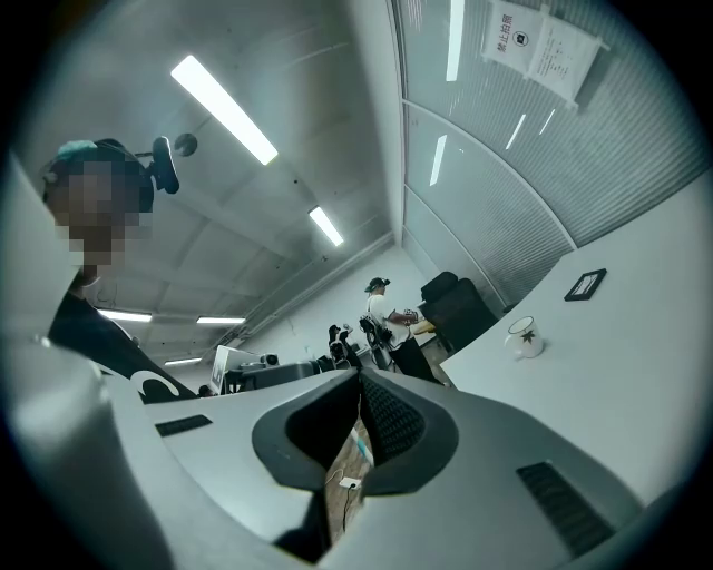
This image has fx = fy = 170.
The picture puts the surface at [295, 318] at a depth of 4.7 metres.
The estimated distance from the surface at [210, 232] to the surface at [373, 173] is 3.1 metres.
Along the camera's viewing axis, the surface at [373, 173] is 2.6 metres out.
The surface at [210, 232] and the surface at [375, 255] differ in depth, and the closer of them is the surface at [210, 232].
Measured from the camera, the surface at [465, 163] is 1.0 metres away.
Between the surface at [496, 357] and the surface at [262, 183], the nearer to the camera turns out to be the surface at [496, 357].
